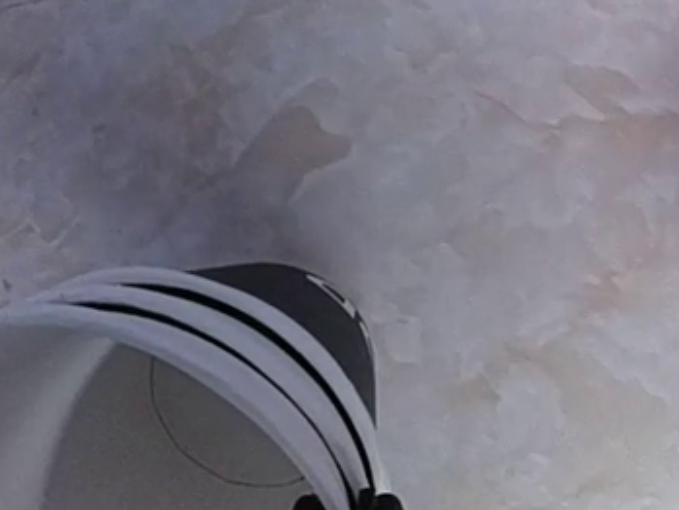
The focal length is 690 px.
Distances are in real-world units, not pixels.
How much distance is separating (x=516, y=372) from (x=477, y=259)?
0.043m

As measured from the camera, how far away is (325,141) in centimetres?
24.2

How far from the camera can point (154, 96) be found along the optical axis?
25.1 cm

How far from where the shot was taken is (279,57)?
24.2 cm

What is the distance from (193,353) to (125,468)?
0.283 ft

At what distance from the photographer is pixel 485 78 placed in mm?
231

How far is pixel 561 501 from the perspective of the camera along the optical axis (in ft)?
0.781

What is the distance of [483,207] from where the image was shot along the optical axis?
23.5 cm

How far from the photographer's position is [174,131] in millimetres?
251

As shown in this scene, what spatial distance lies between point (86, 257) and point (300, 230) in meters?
0.088

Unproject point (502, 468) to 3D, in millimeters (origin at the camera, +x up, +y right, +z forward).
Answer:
(-79, 59, 241)

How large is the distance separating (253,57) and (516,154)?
10.1 cm

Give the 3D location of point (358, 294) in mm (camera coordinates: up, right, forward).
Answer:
(-14, 7, 244)

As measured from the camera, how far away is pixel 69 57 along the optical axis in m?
0.256

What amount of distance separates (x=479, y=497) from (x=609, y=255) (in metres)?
0.100

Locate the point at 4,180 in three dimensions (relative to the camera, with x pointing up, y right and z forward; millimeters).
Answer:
(29, -141, 265)

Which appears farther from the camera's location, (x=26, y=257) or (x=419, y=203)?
(x=26, y=257)

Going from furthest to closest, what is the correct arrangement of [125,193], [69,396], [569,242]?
[125,193] → [569,242] → [69,396]

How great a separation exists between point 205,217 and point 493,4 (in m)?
0.130

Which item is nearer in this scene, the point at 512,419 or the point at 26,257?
the point at 512,419

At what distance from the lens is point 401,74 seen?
23.5 cm

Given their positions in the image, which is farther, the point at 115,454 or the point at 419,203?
the point at 419,203

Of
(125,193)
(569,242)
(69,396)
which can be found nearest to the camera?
(69,396)
